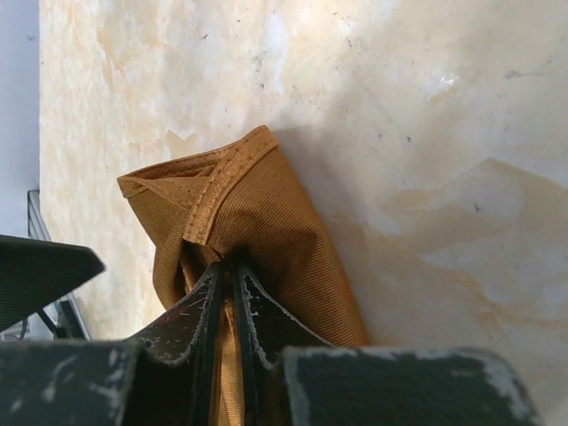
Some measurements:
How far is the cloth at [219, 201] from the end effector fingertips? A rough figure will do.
approx 36 mm
